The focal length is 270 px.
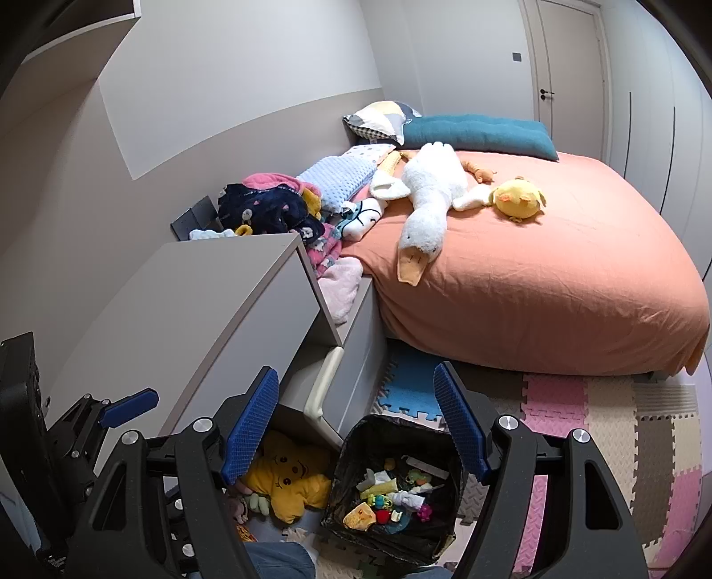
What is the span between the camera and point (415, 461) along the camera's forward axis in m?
0.759

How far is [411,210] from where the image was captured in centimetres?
100.2

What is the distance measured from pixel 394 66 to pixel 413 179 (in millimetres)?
2140

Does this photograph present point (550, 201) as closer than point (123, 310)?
No

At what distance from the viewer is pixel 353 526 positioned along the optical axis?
62.0 centimetres

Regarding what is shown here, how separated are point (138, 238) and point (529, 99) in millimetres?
3206

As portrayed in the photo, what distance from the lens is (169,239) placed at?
669 mm

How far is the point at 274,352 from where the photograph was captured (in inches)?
17.37

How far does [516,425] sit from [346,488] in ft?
2.592

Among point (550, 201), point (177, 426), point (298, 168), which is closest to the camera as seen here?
point (177, 426)

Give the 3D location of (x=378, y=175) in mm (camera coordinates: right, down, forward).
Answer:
(97, -521, 1069)

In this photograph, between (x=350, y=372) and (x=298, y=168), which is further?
(x=298, y=168)

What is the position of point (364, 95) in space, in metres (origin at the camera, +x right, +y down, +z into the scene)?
(0.071, -1.716, 1.832)

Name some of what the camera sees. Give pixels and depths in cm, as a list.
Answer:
- white goose plush [427, 209]: 82.9 cm
- orange sheet [534, 276]: 68.2 cm
- black bag [352, 463]: 71.0 cm
- yellow chick plush [519, 198]: 82.1 cm
- yellow star plush [289, 481]: 73.0 cm

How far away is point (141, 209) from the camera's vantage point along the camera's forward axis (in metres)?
0.556

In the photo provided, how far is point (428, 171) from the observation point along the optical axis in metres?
0.965

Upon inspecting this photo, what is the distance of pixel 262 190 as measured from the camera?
739 mm

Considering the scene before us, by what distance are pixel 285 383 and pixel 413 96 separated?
2845 millimetres
